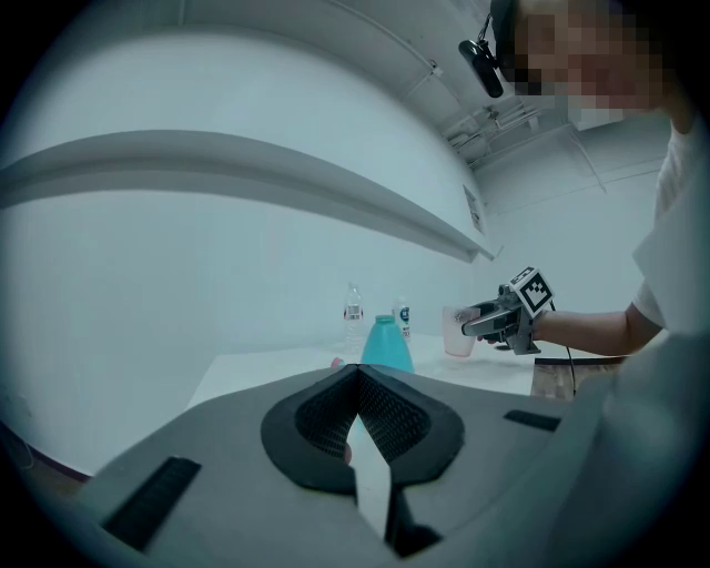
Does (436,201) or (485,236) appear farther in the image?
(485,236)

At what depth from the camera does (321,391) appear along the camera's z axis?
0.075 metres

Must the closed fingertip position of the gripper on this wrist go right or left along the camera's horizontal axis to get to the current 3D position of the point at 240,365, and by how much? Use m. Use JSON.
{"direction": "left", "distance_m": 0.304}

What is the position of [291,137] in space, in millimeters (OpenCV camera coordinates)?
(-245, -559, 494)

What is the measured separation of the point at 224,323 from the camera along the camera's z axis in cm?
45.8

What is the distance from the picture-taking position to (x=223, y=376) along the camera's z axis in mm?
278

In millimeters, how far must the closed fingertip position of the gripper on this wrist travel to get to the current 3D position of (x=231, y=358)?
488

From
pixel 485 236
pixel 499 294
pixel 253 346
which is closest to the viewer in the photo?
pixel 499 294

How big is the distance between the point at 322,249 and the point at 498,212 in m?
2.666

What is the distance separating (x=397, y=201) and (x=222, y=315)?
95.4 cm

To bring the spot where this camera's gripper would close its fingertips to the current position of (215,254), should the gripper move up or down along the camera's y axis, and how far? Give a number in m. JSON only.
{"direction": "up", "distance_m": 0.150}

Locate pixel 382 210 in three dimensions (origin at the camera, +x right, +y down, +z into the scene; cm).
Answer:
(15.5, -43.0, 92.8)

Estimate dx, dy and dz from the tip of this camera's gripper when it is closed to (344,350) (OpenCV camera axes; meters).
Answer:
(-0.046, 0.173, 0.435)

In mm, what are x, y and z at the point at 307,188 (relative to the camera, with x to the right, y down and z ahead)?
(-215, -429, 678)

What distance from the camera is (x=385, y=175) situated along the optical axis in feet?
2.502

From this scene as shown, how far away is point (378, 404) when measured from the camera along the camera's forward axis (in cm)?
8.3

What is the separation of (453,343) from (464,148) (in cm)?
289.1

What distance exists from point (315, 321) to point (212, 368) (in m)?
0.386

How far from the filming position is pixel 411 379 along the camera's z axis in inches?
3.31

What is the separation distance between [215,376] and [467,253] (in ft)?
6.995

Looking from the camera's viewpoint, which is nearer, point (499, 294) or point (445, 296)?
point (499, 294)

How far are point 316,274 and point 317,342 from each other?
0.269 m

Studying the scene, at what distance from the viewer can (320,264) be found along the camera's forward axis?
67.6cm

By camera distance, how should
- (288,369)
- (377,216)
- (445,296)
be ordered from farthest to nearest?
(445,296) > (377,216) > (288,369)

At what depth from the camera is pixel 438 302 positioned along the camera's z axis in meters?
1.162

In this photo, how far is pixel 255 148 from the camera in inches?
17.72

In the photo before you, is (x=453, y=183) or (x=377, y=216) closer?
(x=377, y=216)
